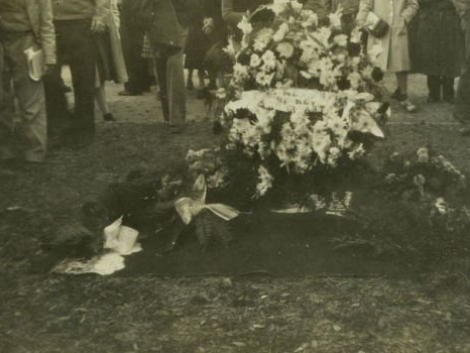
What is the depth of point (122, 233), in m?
4.520
